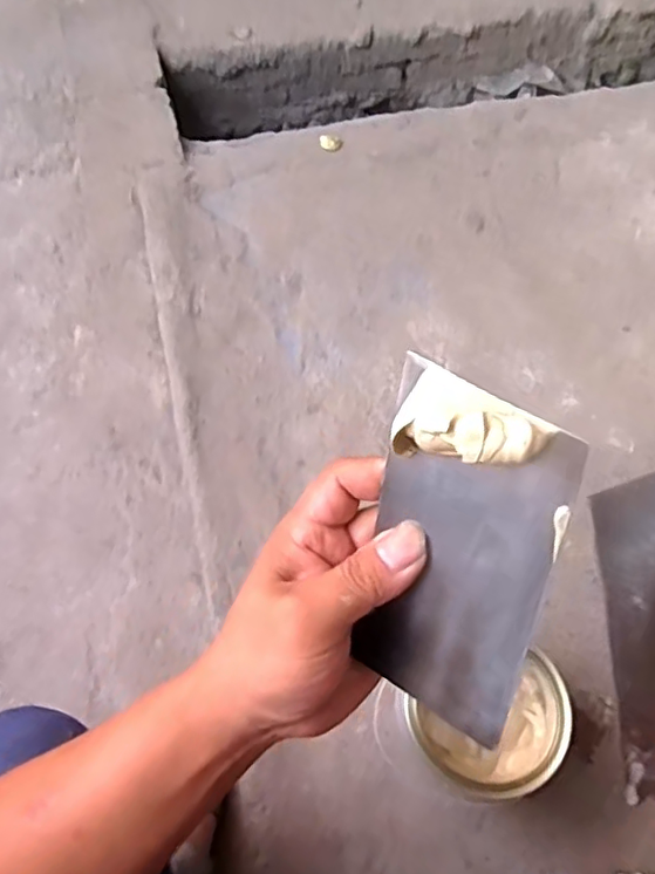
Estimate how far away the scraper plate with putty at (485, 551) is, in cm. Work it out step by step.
Edges: (506, 400), (413, 697)
Actual size ≈ 11.7 cm
Size in pixels = √((506 − 413)² + (697 − 400)²) = 311 px
Focal length ≈ 660 px
Depth = focal length × actual size / size in pixels = 660 × 11.7 / 311 = 24.8 cm
